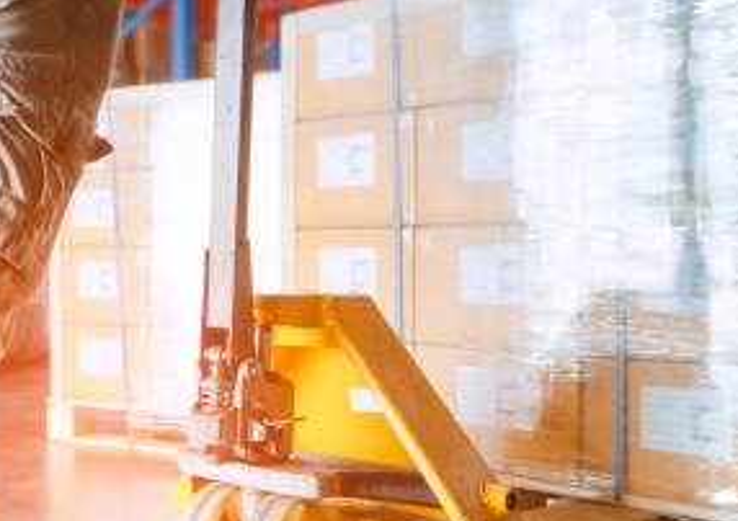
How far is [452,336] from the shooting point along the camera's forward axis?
2835mm

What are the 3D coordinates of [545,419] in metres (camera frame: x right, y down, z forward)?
(0.38, 0.35, 2.70)

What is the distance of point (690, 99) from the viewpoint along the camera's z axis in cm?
248

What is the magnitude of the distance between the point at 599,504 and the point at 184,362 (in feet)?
5.66

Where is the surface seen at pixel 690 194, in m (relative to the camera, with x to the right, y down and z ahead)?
(0.62, -0.13, 2.48)

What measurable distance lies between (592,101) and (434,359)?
69 cm

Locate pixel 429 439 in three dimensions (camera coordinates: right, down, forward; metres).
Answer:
(0.10, 0.31, 2.13)

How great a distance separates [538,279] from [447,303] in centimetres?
25

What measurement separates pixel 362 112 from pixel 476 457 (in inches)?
41.7

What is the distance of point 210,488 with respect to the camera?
7.67ft

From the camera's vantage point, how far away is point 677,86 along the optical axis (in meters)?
2.50

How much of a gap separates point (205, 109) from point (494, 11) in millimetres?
1362

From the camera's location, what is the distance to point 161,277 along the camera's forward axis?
397cm

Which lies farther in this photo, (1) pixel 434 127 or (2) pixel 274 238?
(2) pixel 274 238

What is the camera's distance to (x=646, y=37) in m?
2.55

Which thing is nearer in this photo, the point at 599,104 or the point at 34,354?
the point at 599,104

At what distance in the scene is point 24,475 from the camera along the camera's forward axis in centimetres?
370

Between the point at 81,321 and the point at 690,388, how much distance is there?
2.37 m

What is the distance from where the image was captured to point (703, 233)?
96.9 inches

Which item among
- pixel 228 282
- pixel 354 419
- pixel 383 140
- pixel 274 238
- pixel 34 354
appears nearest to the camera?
pixel 228 282

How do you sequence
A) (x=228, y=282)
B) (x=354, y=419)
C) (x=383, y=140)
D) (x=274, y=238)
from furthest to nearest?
1. (x=274, y=238)
2. (x=383, y=140)
3. (x=354, y=419)
4. (x=228, y=282)

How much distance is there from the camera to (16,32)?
1400 mm
